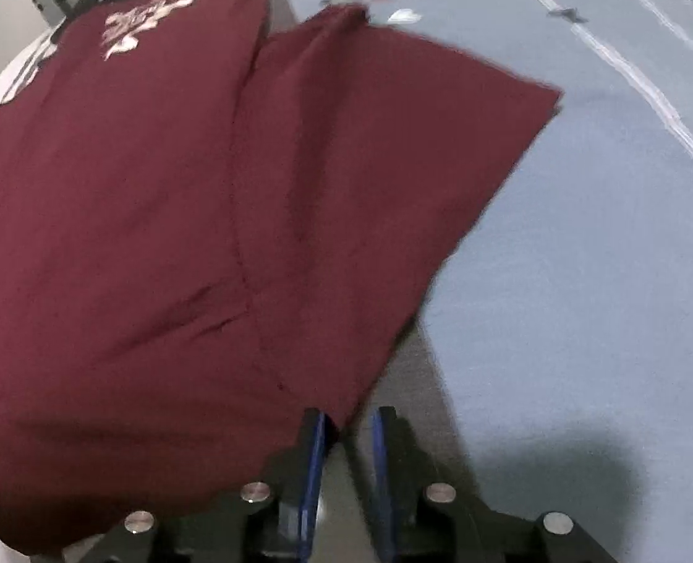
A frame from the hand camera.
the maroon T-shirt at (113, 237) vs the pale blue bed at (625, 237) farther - the maroon T-shirt
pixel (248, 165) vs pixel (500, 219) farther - pixel (248, 165)
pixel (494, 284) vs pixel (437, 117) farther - pixel (437, 117)
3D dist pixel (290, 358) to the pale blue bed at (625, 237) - 15 cm
